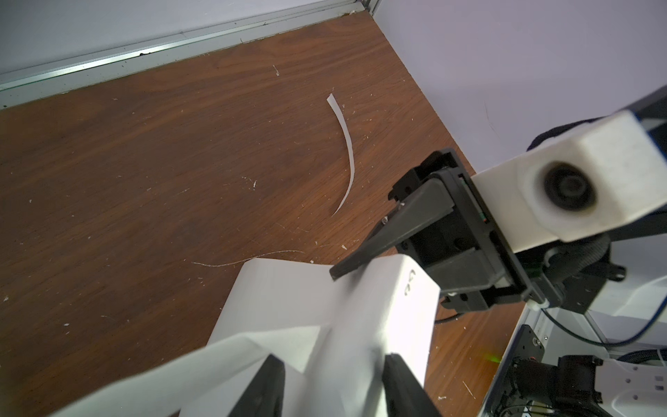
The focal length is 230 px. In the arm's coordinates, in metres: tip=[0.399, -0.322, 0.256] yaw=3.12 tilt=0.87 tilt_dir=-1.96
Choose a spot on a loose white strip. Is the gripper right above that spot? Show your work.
Loose white strip: at (340, 120)
Spot straight below the gripper: (332, 356)
Offset right in the image ≈ 0.110 m
Offset up in the image ≈ 0.325 m
Image right, in the arm's axes = (cos(yaw), sin(yaw)) = (cos(3.12), sin(3.12)) = (-1.000, 0.022)
Image up, in the arm's axes = (-sin(yaw), cos(yaw)) = (-0.022, -1.000)
Move = offset right × image right + offset up × image up = 0.110 × (-1.000, 0.022) + 0.325 × (-0.022, -1.000) = (-0.117, -0.323) m
Target = tip + move = (0.399, -0.322) + (-0.117, -0.323) = (0.282, -0.645) m
Length of the move = √((-0.117)² + (-0.323)²) = 0.344 m
Lined up (within 0.02 m)? 0.344 ≥ 0.02, so no
